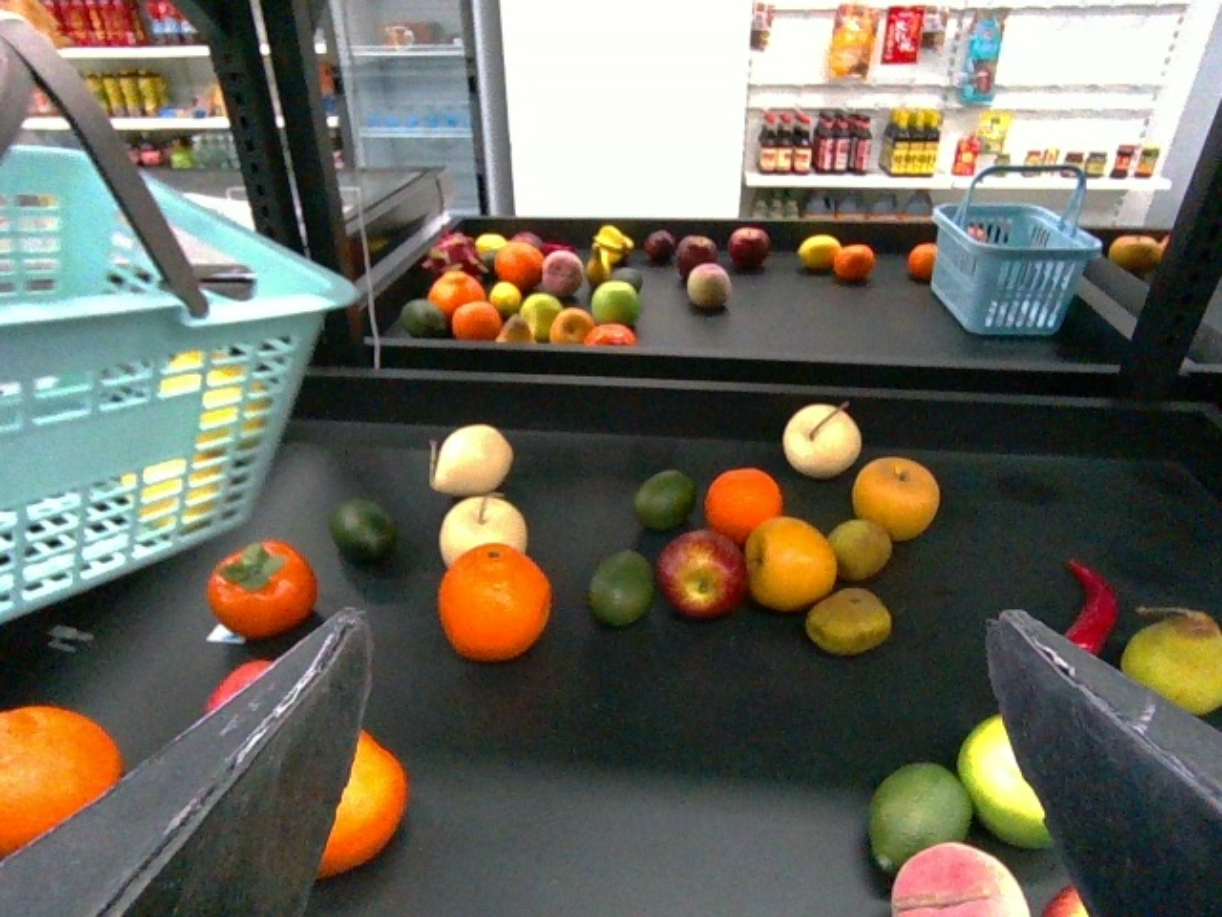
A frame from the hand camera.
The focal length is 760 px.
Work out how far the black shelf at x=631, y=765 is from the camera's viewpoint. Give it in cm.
Its depth is about 56.2 centimeters.
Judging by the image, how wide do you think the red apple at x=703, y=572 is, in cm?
That'd be about 7.8 centimeters.
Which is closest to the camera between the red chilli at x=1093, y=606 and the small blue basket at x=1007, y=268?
the red chilli
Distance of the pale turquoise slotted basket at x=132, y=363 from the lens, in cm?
About 39.9 centimeters from the camera.
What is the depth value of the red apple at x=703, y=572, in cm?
I'd say 66.3 centimeters.
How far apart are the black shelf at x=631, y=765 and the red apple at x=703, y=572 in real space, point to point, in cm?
Just about 17.6 centimeters.
